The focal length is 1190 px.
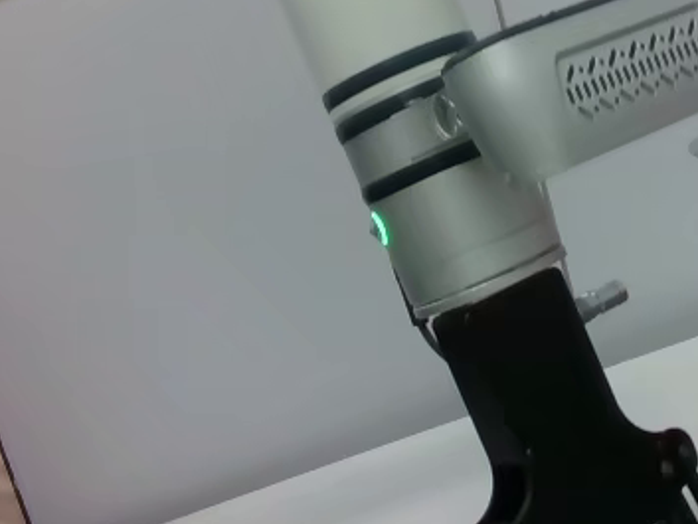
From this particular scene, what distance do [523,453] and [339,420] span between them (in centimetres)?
45.3

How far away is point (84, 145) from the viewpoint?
2.628 ft

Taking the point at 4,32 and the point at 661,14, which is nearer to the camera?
the point at 661,14

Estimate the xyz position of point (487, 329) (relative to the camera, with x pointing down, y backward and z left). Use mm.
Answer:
(23, -412, -48)

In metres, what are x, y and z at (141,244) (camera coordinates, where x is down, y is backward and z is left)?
(-0.012, -0.819, 0.138)

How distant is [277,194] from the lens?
826 millimetres

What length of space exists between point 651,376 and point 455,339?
43.1 cm

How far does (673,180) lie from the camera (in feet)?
2.843

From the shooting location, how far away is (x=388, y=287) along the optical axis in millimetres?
850

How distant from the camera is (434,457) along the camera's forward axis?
787 millimetres

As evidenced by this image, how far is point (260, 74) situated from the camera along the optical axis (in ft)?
2.652

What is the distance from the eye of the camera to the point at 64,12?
0.783m

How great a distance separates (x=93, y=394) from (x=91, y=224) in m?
0.116

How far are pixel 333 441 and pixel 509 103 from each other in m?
0.521

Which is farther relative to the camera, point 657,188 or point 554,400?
point 657,188

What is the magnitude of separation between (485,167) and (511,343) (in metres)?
0.062

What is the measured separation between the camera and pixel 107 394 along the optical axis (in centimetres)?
83.3

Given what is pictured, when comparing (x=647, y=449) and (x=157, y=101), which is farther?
(x=157, y=101)

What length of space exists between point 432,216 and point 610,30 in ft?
0.289

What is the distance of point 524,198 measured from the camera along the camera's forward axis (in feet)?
1.370

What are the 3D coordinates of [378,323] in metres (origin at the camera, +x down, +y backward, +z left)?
(0.044, -0.854, -0.021)
